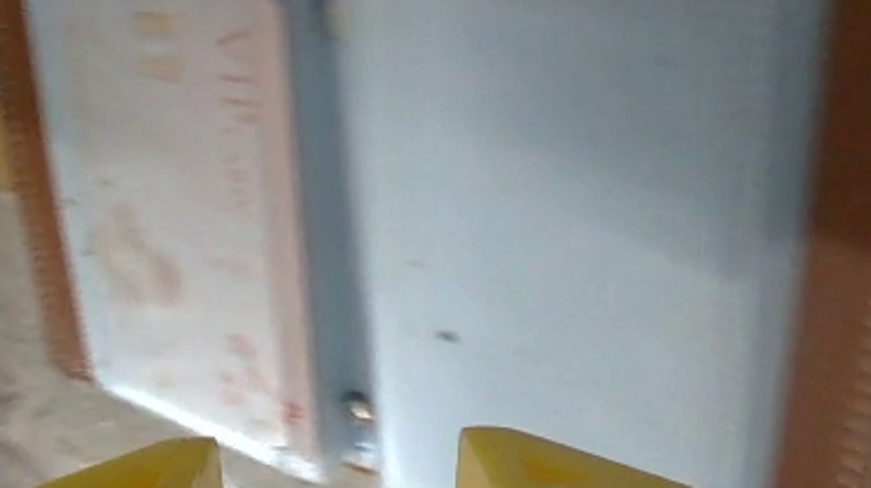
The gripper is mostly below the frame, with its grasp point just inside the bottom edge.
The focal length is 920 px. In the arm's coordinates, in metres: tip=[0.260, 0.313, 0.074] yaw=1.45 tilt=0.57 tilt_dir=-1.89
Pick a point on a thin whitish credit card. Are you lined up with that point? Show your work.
Thin whitish credit card: at (173, 71)
Where the gripper would land: (505, 290)
Gap right in the image ≈ -0.060 m
Gap up in the image ≈ 0.023 m
Image right, in the arm's axes = (cos(yaw), sin(yaw)) = (cos(1.45), sin(1.45)) = (0.121, 0.993)
Image up, in the arm's axes = (-sin(yaw), cos(yaw)) = (-0.993, 0.121)
Move = gap right × image right + gap up × image up = -0.060 × (0.121, 0.993) + 0.023 × (-0.993, 0.121) = (-0.030, -0.057) m
Goal = tip + move = (0.260, 0.313) + (-0.030, -0.057) = (0.230, 0.256) m
Length of the move = √((-0.030)² + (-0.057)²) = 0.064 m
Lined up (within 0.02 m)? 0.064 ≥ 0.02, so no
